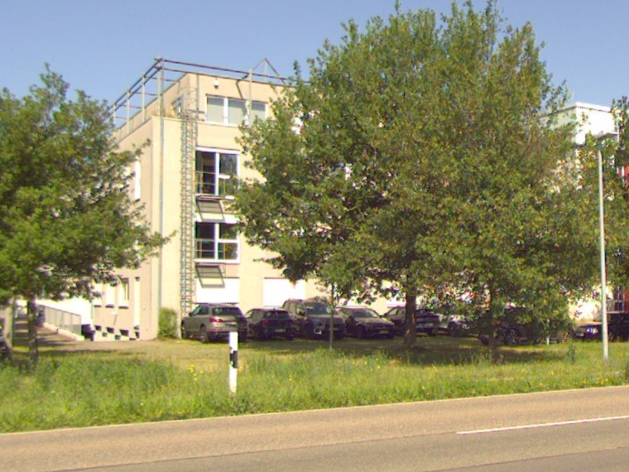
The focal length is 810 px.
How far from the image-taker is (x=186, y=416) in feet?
33.9

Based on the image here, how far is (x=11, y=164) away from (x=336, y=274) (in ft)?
34.2

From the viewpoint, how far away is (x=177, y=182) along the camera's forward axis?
42132 mm

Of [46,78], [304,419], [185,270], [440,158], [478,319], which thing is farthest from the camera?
[185,270]

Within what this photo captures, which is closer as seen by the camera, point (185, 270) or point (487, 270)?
point (487, 270)

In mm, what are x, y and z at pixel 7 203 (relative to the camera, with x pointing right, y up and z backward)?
(-6878, 686, -19518)

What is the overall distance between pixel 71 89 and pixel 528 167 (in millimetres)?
11489

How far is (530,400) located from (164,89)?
134 feet

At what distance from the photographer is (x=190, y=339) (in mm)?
34429

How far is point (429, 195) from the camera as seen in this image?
23915mm

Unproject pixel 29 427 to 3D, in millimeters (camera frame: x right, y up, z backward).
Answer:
(-3220, -2111, -9695)

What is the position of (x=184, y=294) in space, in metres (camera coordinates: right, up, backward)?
(-6.41, -2.87, -42.07)

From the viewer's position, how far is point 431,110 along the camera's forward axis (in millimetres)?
22858

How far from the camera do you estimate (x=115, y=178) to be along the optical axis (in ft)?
64.8

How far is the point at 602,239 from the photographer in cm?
2100

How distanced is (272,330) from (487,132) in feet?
66.3

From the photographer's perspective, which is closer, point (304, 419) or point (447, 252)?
point (304, 419)

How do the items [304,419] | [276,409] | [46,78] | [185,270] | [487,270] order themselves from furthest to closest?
1. [185,270]
2. [487,270]
3. [46,78]
4. [276,409]
5. [304,419]

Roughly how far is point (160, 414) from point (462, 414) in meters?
3.84

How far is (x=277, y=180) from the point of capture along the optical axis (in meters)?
27.7

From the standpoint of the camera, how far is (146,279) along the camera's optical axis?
41405mm

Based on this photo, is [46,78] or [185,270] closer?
[46,78]

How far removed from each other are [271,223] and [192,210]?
14.2 meters
